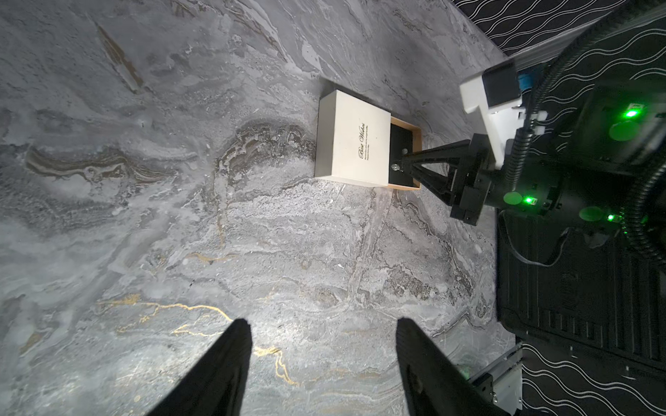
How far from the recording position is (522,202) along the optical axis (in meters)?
0.28

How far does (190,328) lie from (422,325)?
35.6 cm

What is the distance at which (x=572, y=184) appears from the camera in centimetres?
24.8

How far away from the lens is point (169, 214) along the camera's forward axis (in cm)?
20.4

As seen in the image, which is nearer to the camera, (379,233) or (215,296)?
(215,296)

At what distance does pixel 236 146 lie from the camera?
0.774 ft

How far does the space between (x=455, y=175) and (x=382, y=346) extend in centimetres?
24.9

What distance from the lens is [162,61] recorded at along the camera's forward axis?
198mm

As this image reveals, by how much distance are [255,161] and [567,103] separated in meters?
0.82

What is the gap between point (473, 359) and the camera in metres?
0.53

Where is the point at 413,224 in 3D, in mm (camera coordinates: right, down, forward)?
(133, 24, 406)

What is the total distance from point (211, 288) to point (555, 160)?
1.224ft

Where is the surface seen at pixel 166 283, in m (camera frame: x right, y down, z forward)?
(-0.143, 0.061, 0.204)

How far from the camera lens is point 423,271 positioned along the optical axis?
16.66 inches

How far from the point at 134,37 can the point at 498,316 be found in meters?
0.78

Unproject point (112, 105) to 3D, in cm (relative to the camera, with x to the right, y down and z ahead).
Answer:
(-17.4, -7.5, 18.0)

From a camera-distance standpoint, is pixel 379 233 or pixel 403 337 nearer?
pixel 403 337

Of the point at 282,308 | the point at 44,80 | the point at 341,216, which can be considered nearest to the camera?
the point at 44,80

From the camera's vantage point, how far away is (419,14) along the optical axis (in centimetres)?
41.7

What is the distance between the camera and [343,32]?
12.43 inches

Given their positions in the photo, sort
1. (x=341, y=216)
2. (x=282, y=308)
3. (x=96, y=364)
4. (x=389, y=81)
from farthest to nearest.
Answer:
(x=389, y=81), (x=341, y=216), (x=282, y=308), (x=96, y=364)

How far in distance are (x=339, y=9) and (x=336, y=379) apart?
45.1 centimetres

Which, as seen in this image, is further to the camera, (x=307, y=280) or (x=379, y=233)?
(x=379, y=233)
